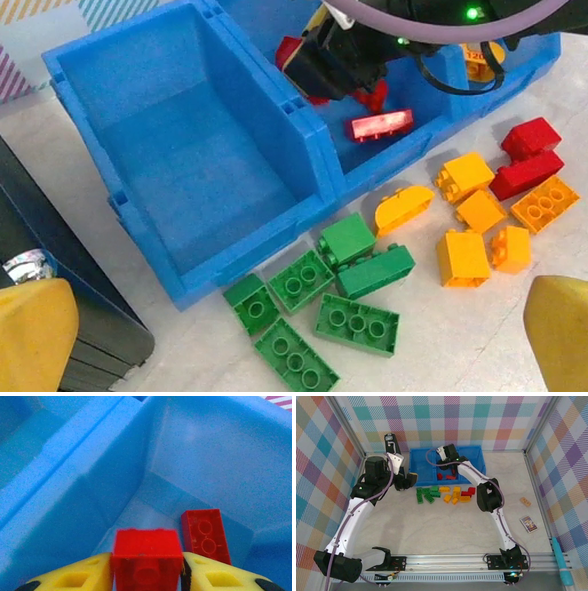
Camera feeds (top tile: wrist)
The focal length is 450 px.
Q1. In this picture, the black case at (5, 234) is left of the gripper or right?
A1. left

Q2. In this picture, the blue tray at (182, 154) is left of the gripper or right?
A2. left

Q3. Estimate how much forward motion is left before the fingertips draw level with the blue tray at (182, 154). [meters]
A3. 0.338 meters

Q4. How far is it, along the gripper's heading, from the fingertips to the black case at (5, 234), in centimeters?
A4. 8.6 centimeters

